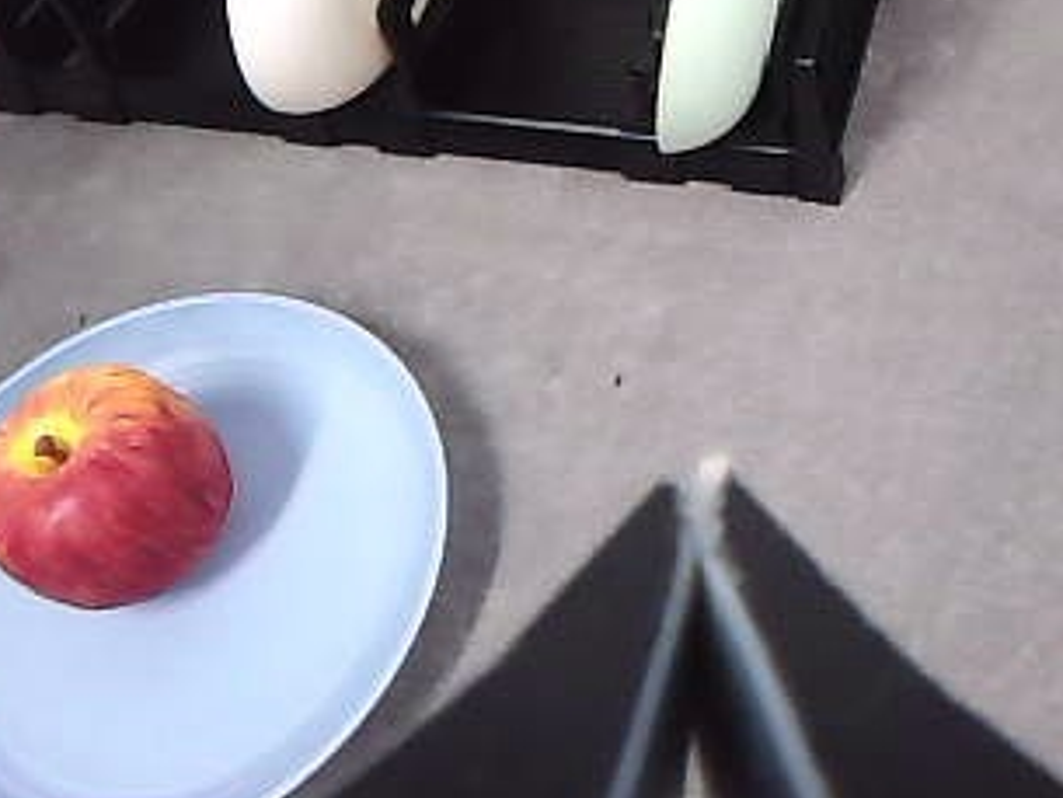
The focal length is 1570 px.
Query: Would it be wrong to say the apple is in the left half of the picture?
Result: No
Query: Which vertical rule-of-thirds line is the apple nearer to: left or right?
Result: Left
